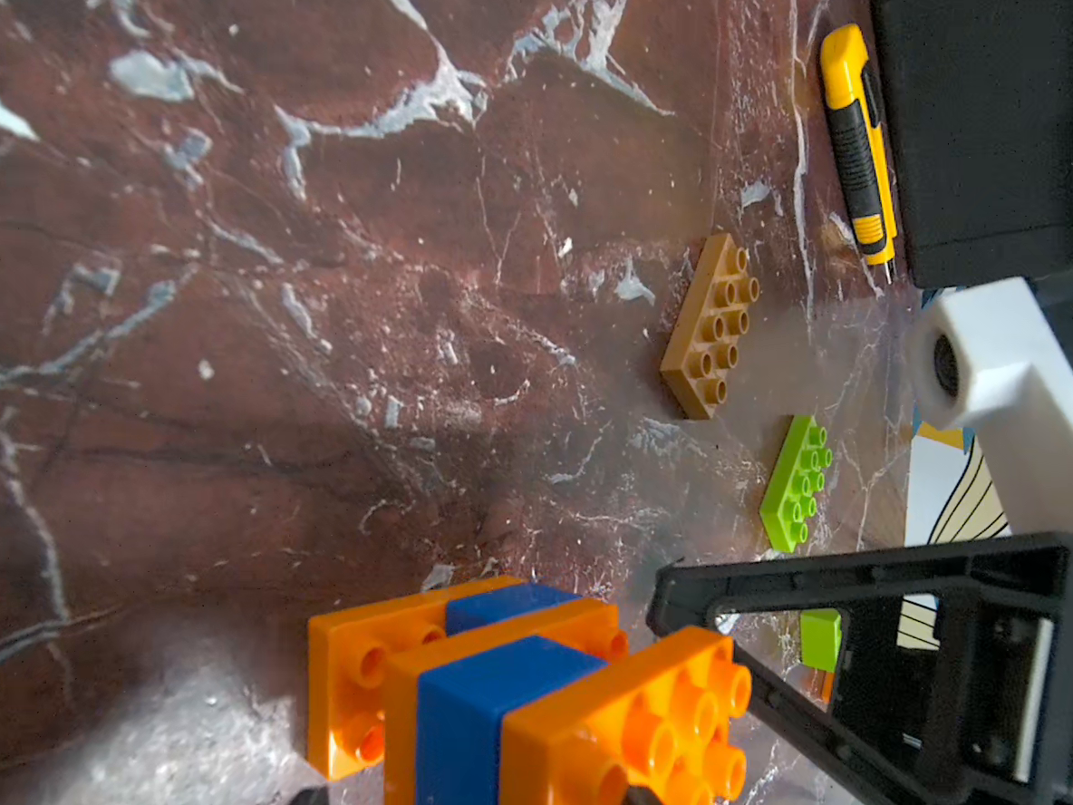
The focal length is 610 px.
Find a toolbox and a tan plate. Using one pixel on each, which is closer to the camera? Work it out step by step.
Toolbox: pixel (1012, 96), depth ≈ 36.5 cm
Tan plate: pixel (711, 325), depth ≈ 23.1 cm
Compare the depths: 23.1 < 36.5
Closer: tan plate
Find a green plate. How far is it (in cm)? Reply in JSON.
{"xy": [797, 481], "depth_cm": 30.9}
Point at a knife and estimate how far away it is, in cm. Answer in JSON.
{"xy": [858, 141], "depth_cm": 33.7}
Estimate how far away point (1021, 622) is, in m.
0.119
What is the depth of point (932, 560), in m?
0.132
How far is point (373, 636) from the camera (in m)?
0.134
